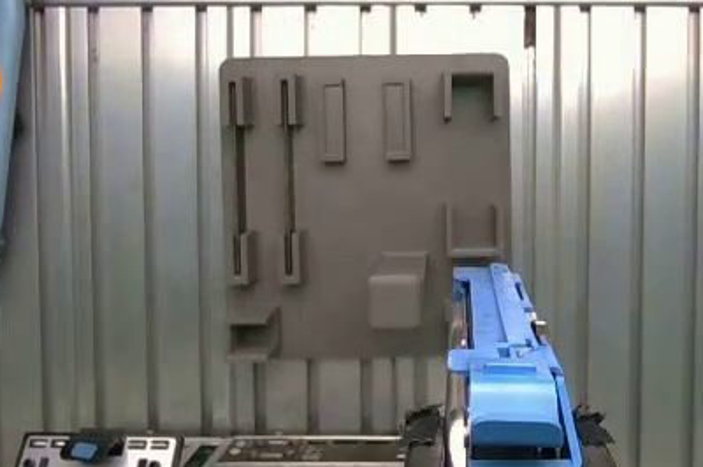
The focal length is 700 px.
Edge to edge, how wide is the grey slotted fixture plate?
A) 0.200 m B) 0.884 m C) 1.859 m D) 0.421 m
A
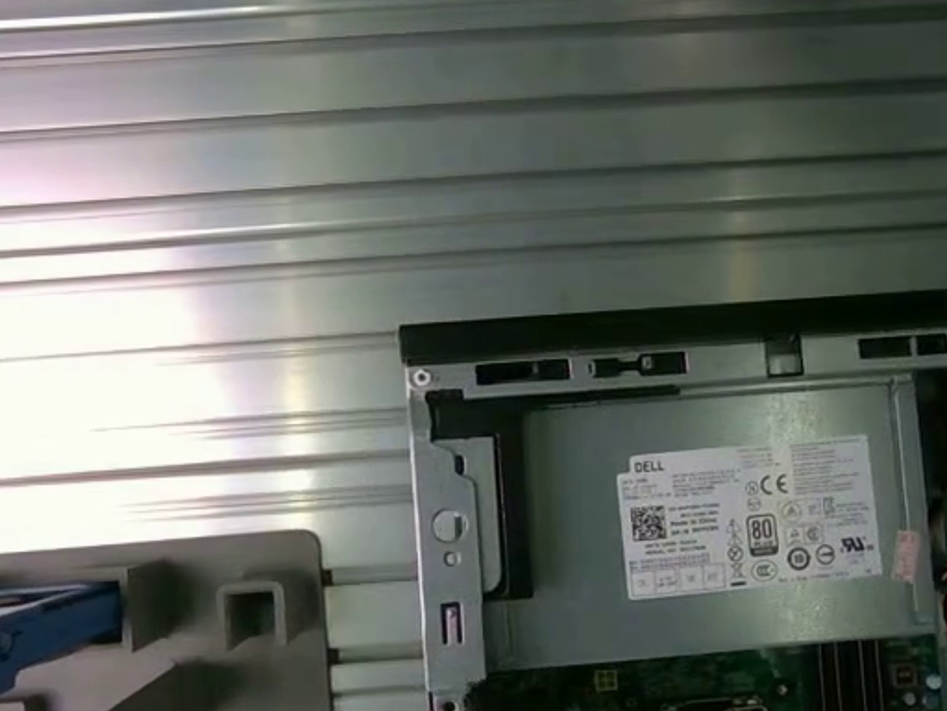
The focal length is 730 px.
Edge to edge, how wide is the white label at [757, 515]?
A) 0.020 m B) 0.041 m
B
